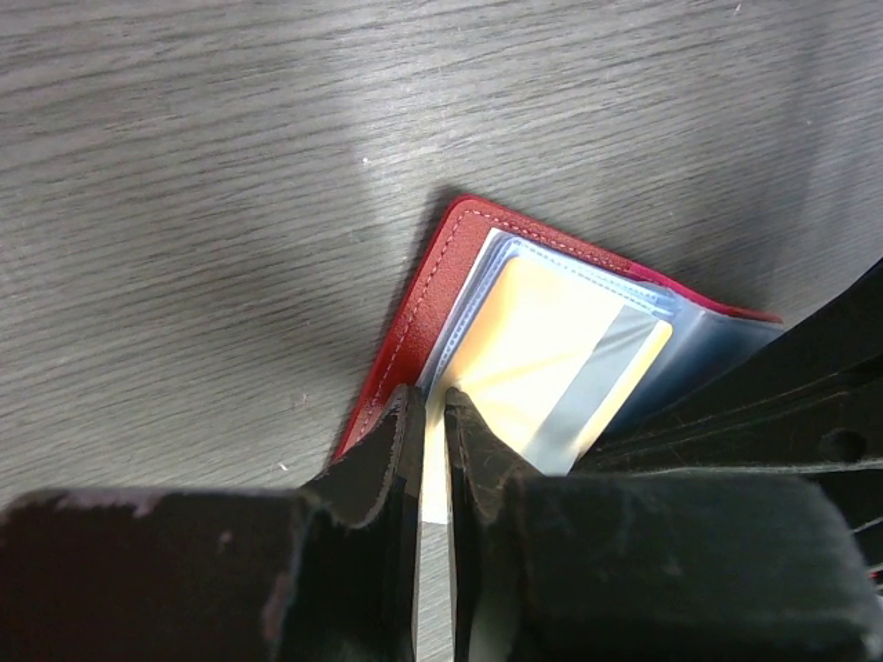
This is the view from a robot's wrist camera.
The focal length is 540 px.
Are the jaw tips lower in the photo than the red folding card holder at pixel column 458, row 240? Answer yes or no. Yes.
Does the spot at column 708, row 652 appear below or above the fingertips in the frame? In the frame, the spot at column 708, row 652 is below the fingertips.
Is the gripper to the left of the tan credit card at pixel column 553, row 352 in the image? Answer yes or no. yes
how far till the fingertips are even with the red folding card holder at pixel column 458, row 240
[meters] Counting only the direction the gripper points, the red folding card holder at pixel column 458, row 240 is ahead of the jaw tips by 0.020 metres.
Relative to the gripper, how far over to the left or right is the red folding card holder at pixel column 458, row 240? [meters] The horizontal offset in the image from the tool tip to the red folding card holder at pixel column 458, row 240 is 0.007 metres to the right.
